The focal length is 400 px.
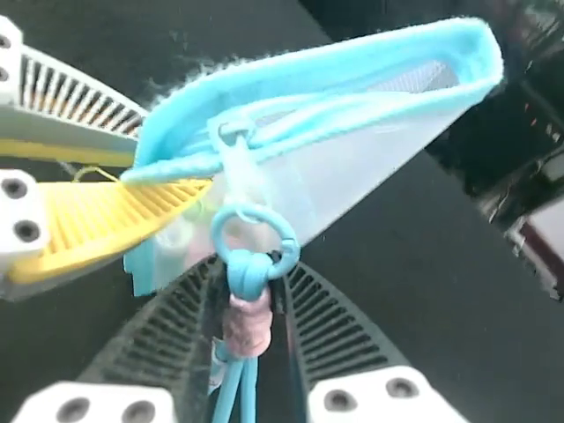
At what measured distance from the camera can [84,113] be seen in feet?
0.445

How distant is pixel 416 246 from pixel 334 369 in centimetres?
32.1

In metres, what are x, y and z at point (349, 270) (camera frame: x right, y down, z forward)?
(0.062, 0.054, 0.339)

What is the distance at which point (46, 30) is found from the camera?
339 millimetres

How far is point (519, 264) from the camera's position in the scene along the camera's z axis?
43.0 cm

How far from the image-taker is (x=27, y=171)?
0.275m

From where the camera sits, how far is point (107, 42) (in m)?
0.358

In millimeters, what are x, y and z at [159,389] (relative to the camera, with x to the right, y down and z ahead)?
(-23, 36, 79)

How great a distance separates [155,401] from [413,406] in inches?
1.88

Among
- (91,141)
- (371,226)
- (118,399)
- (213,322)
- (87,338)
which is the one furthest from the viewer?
(371,226)

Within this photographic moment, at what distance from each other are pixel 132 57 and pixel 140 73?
0.063 feet

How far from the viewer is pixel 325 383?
3.18 inches

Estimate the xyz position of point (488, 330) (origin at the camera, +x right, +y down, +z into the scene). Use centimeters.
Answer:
(19.3, 11.2, 36.6)

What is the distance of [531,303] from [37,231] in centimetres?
45.4

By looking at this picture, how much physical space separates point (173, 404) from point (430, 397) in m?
0.049

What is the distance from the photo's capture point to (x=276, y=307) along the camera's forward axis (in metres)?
0.123

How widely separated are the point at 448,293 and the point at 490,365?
6.8 centimetres

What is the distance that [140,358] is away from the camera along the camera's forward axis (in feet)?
0.284

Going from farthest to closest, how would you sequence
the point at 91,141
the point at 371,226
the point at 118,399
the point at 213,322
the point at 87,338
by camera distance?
the point at 371,226, the point at 87,338, the point at 91,141, the point at 213,322, the point at 118,399

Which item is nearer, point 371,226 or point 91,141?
point 91,141

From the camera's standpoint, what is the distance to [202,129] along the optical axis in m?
0.141

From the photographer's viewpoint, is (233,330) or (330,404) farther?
(233,330)

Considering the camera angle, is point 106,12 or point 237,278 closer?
point 237,278
